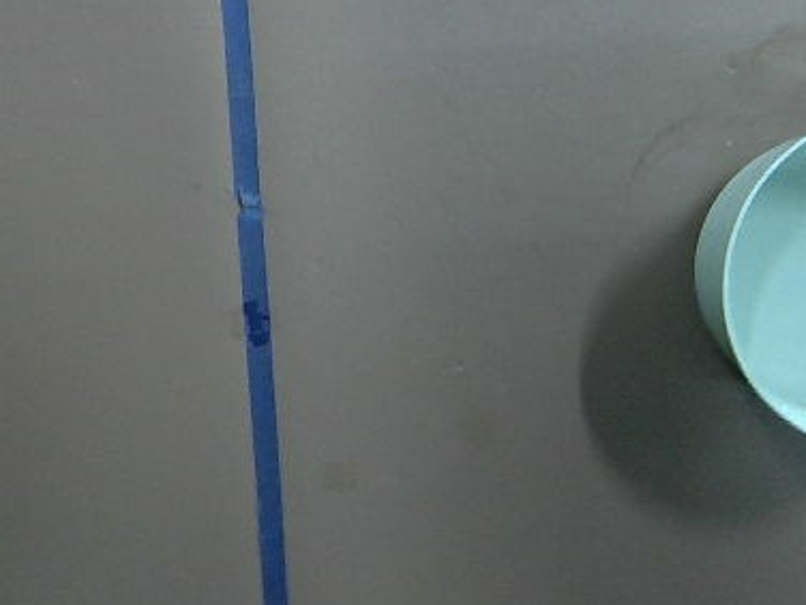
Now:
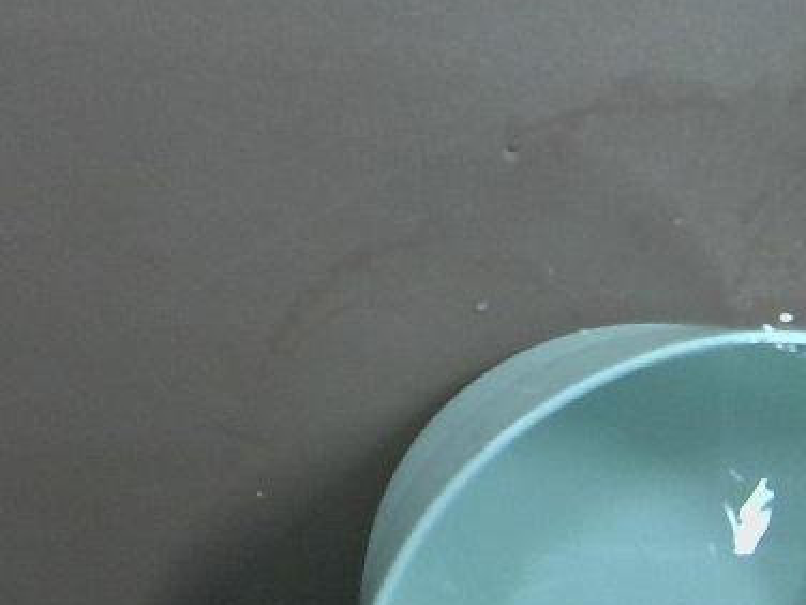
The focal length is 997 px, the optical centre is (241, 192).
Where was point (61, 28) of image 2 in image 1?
[520, 41]
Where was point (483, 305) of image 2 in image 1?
[729, 143]
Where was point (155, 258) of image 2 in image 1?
[574, 141]
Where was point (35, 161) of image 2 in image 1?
[515, 103]
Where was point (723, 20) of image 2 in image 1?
out of view
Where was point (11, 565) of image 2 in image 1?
[524, 298]
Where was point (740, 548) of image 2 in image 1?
out of view
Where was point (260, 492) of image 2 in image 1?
[636, 248]
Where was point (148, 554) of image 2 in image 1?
[587, 285]
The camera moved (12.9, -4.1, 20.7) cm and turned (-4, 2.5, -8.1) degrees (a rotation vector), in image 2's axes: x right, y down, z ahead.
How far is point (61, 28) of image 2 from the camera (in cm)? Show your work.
Match in image 1: (520, 41)
Lens distortion: small
With the camera's turn undone = (520, 41) rotated by (4, -2.5, 8.1) degrees = (500, 9)
Parallax in x = 500 − 61 = 439 px
Pixels from centre = 500 − 241 = 259 px
Depth = (focal length × move right − pixels from centre × move ahead) / parallax = (997 × 12.9 − 259 × 20.7) / 439 = (12861.3 − 5361.3) / 439 = 7500 / 439 = 17.1 cm
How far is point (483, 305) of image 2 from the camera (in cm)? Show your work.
Match in image 1: (729, 143)
Lens distortion: small
With the camera's turn undone = (729, 143) rotated by (4, -2.5, 8.1) degrees = (685, 140)
Parallax in x = 685 − 483 = 202 px
Pixels from centre = 685 − 241 = 444 px
Depth = (focal length × move right − pixels from centre × move ahead) / parallax = (997 × 12.9 − 444 × 20.7) / 202 = (12861.3 − 9190.8) / 202 = 3670.5 / 202 = 18.2 cm
